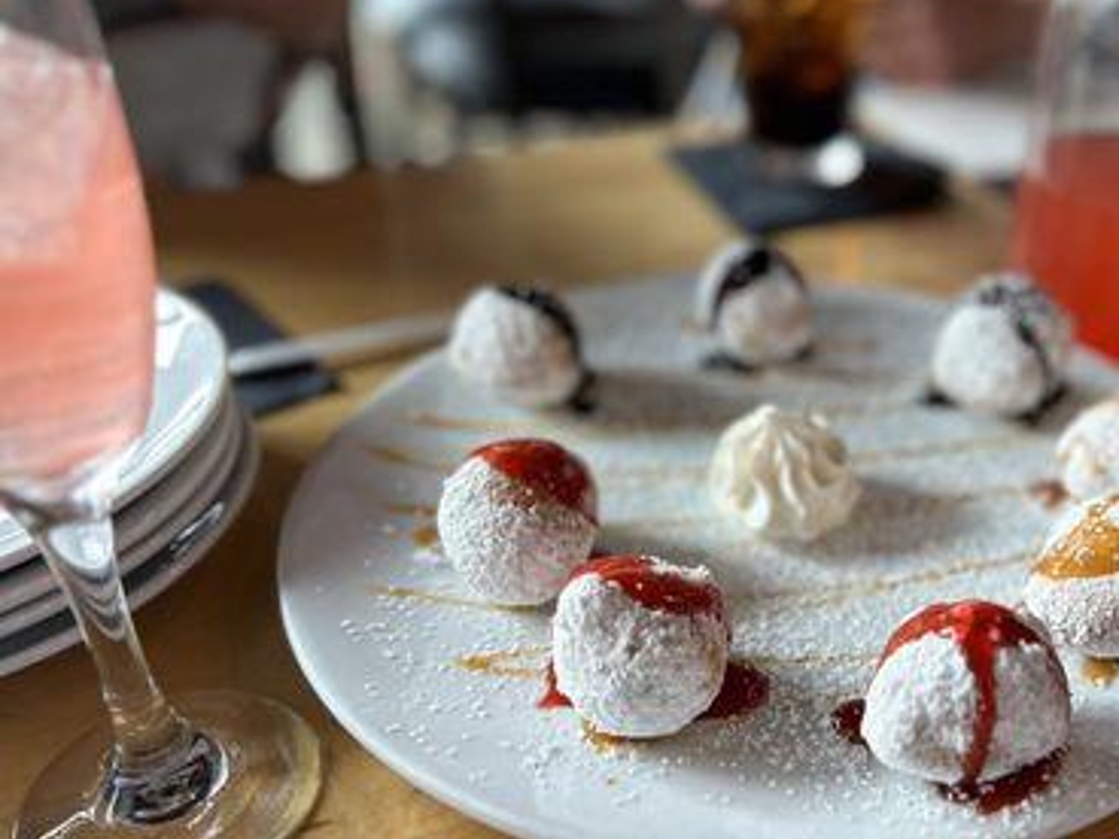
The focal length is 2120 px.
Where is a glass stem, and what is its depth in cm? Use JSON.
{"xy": [107, 630], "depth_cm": 48.5}
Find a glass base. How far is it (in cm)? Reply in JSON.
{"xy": [171, 810], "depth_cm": 49.6}
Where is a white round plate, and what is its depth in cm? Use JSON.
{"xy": [773, 597], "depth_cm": 55.7}
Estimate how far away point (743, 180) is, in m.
0.858
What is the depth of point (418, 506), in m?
0.583
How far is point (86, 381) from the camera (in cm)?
44.6
